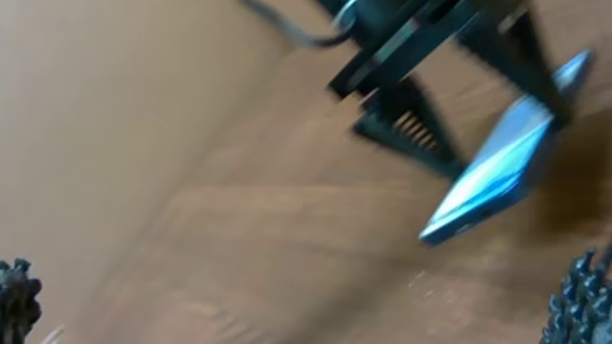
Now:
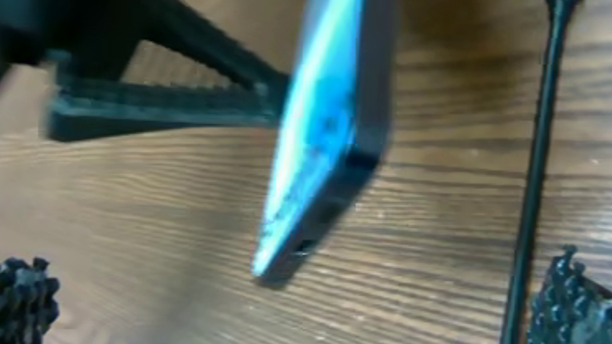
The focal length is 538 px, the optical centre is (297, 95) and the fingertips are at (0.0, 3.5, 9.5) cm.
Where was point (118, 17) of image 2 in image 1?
[398, 96]
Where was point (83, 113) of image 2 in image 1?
[378, 130]
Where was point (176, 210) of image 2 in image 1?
[343, 251]
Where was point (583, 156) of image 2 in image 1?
out of view
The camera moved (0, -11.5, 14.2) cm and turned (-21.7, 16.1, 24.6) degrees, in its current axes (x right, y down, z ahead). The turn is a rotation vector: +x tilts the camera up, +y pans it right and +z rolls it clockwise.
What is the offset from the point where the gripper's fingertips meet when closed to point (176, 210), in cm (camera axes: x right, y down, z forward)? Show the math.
Match in image 1: (343, 251)
Lens distortion: small
With the camera's turn undone = (343, 251) rotated by (21.7, -16.1, -24.6) degrees = (211, 48)
Parallax in y = 48 - 210 = -162 px
Pixels from centre = 48 - 95 = -47 px
Depth = (focal length × move down - pixels from centre × move ahead) / parallax = (538 × (-11.5) - (-47) × 14.2) / (-162) = (-6187 - (-667.4)) / (-162) = -5519.6 / (-162) = 34.1 cm
Right of the camera = (x - centre x) × depth / focal length = (176 - 297) × 34.1 / 538 = -7.7 cm
Down from the camera = (y - centre y) × depth / focal length = (210 - 95) × 34.1 / 538 = 7.3 cm
From the fingertips = (right, down, depth) - fingertips = (-7.7, 7.3, 34.1) - (0.0, 3.5, 9.5) = (-7.7, 3.8, 24.6) cm
Between the fingers? no
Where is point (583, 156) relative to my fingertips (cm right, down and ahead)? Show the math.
Match in image 1: out of view, so can't triangulate
Depth ≈ 16.7 cm
Right of the camera = (x - centre x) × depth / focal length = (583 - 297) × 16.7 / 538 = 8.9 cm
Down from the camera = (y - centre y) × depth / focal length = (156 - 95) × 16.7 / 538 = 1.9 cm
From the fingertips = (right, down, depth) - fingertips = (8.9, 1.9, 16.7) - (0.0, 3.5, 9.5) = (8.9, -1.6, 7.2) cm
Between the fingers? no
